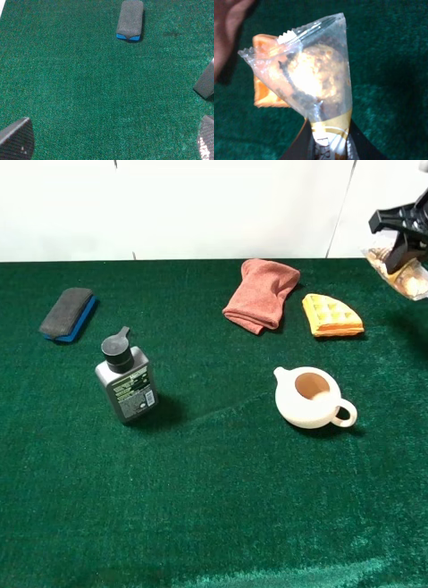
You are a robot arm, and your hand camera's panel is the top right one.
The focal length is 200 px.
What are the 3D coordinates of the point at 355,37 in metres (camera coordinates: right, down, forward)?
(0.040, -0.051, 0.243)

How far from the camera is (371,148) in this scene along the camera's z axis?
0.242ft

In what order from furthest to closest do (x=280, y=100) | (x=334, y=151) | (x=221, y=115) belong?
(x=221, y=115) → (x=280, y=100) → (x=334, y=151)

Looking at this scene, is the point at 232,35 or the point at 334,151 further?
the point at 232,35

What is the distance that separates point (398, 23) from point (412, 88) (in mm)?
78

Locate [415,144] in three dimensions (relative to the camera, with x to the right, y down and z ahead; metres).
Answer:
(0.112, 0.077, 0.247)

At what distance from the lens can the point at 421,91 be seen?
240 mm

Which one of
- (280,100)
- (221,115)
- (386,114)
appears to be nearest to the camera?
(280,100)

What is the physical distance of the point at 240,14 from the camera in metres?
0.252

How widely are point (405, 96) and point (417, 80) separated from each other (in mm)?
23

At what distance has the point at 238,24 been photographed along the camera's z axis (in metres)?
0.255

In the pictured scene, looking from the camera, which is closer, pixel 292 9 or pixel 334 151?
pixel 334 151

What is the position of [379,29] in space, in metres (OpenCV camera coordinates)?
(0.068, -0.059, 0.239)

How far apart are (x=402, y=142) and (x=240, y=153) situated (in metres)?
0.207

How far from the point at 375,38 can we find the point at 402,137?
0.123 metres

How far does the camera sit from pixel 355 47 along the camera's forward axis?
24.4cm

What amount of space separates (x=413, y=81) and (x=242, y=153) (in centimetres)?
23.5

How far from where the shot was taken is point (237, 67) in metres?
0.263

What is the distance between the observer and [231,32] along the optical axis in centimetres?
25.2

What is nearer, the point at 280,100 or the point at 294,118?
the point at 280,100

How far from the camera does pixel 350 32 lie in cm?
24.3

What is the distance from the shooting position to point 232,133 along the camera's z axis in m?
0.272
